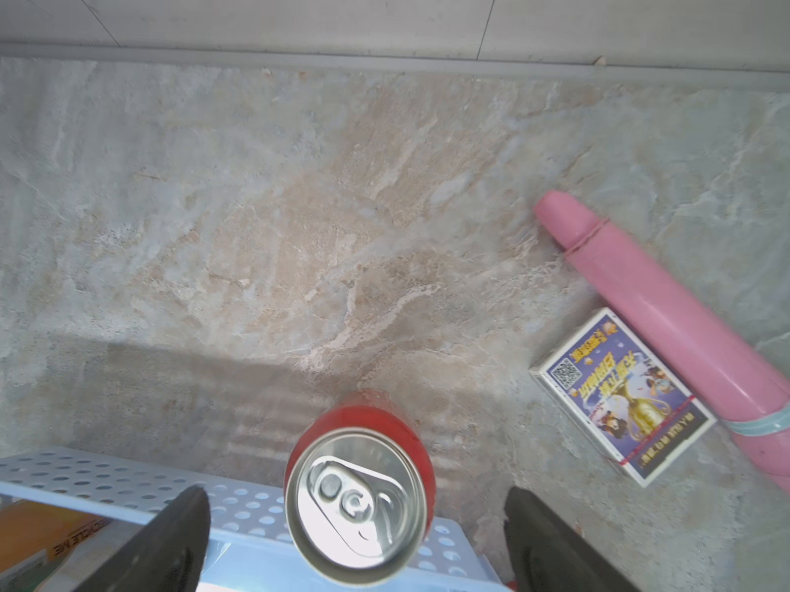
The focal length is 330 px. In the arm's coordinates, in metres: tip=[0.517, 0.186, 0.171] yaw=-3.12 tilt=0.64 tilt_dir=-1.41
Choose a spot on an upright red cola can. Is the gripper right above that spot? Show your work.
Upright red cola can: pixel (356, 507)
Spot straight below the gripper: (367, 468)
Error right in the image: about -0.004 m
Error up in the image: about -0.013 m
Image right, in the arm's axes = (cos(yaw), sin(yaw)) = (cos(-3.12), sin(-3.12)) = (-1.000, -0.022)
Image up, in the arm's axes = (-sin(yaw), cos(yaw)) = (0.022, -1.000)
Move = error right * image right + error up * image up = -0.004 * (-1.000, -0.022) + (-0.013) * (0.022, -1.000) = (0.004, 0.013) m
Goal = tip + move = (0.517, 0.186) + (0.004, 0.013) = (0.521, 0.199) m
Distance to move = sqrt(0.004^2 + 0.013^2) = 0.014 m
Lined up (within 0.02 m)? 0.014 < 0.02, so yes
